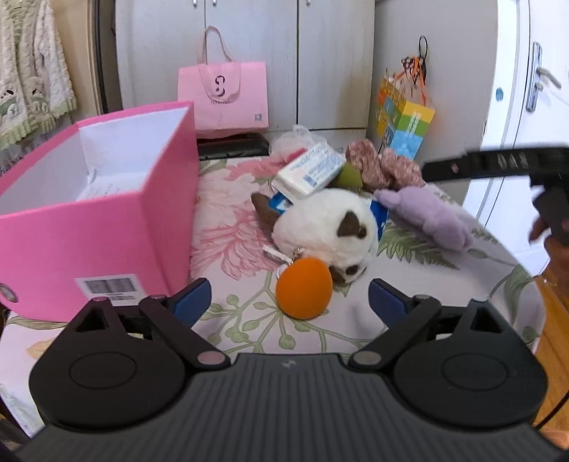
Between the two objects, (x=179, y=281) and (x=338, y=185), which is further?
(x=338, y=185)

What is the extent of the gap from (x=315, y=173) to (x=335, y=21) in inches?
37.14

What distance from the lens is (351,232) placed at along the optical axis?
0.584 ft

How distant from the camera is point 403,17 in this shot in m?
0.719

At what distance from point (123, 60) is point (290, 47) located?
0.641 metres

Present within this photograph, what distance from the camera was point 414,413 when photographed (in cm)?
3.8

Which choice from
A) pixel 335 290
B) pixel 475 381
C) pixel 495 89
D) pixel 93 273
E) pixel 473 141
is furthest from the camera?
pixel 473 141

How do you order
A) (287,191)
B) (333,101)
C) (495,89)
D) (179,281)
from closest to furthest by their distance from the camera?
(179,281) → (287,191) → (495,89) → (333,101)

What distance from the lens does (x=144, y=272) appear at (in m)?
0.139

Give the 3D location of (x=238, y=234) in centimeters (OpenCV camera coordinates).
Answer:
(-5.0, 1.6, 26.6)

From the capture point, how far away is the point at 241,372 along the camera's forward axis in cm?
5.3

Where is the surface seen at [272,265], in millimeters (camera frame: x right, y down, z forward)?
(-13, 41, 232)

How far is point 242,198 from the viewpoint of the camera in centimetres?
32.7

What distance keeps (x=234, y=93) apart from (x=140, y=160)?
56.7 cm

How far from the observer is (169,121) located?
342 millimetres

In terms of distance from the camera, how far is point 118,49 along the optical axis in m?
0.683

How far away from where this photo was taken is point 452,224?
9.19 inches

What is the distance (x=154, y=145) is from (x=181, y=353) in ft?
1.220

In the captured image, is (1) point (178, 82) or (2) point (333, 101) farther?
(2) point (333, 101)

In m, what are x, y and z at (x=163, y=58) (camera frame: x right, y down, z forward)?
(-0.456, -0.589, 0.764)

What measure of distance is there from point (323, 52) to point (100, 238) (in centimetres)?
106.9

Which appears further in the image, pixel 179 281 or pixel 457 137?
pixel 457 137

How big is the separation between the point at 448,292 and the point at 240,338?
182 millimetres
